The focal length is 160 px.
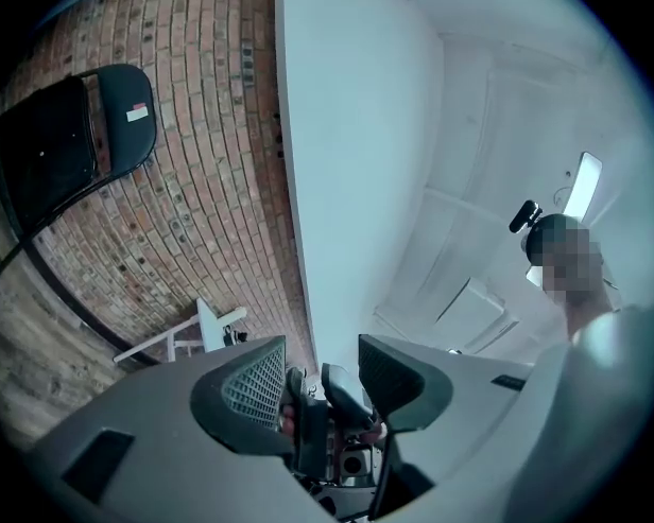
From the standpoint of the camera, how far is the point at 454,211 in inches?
55.31

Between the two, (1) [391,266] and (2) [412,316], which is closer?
(1) [391,266]

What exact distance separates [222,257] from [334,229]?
2.213ft

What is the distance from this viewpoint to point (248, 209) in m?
0.73

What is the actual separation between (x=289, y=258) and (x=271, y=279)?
193 mm

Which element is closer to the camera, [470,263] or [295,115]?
[295,115]

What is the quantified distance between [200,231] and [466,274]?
2400 millimetres

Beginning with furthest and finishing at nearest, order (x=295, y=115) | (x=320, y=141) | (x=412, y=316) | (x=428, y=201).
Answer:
(x=412, y=316), (x=428, y=201), (x=320, y=141), (x=295, y=115)

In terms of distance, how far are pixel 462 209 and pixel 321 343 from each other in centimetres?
224.4

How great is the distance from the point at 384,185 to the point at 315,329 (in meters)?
1.49

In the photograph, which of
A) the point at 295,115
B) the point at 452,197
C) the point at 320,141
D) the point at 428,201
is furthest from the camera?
the point at 428,201

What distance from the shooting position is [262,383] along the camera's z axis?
0.08m

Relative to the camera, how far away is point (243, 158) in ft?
1.91

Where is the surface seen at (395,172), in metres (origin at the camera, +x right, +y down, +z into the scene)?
(0.533, -0.686, 1.097)

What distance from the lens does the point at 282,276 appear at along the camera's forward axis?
111.6 centimetres

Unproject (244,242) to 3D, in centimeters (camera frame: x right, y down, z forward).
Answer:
(-44.1, -10.2, 80.1)

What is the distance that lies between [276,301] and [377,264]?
112.8 centimetres

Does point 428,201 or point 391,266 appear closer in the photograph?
point 428,201

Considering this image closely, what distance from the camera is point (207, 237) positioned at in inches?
25.71

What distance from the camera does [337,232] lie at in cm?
103.7

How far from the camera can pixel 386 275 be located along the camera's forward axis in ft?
7.05

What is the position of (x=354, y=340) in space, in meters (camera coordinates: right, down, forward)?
(0.558, 1.605, 3.088)

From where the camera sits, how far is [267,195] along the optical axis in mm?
750
